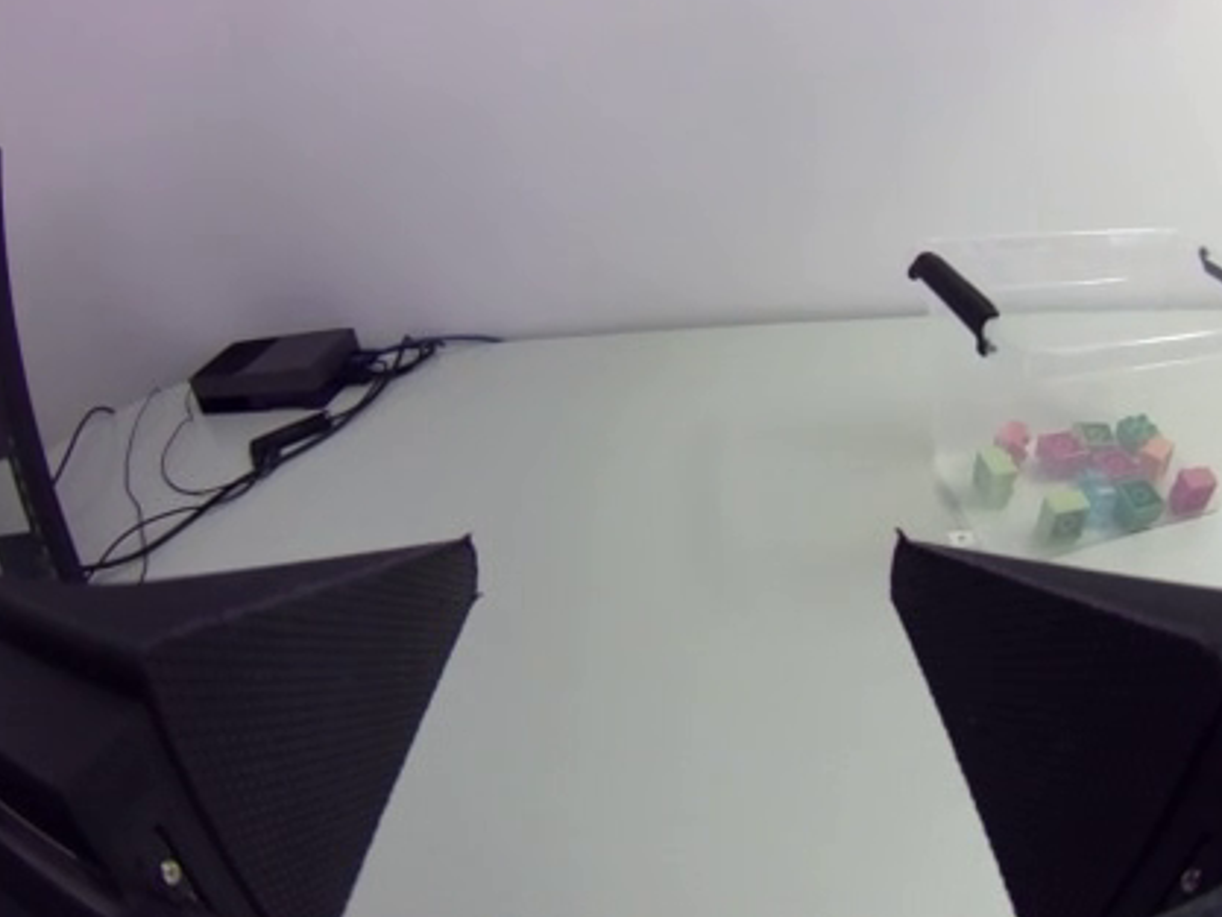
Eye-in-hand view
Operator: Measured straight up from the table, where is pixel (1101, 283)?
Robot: 13.8 centimeters
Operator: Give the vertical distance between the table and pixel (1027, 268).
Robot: 15.5 centimeters
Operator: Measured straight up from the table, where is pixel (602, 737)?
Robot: 0.0 centimeters
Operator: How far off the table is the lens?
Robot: 33.1 centimeters
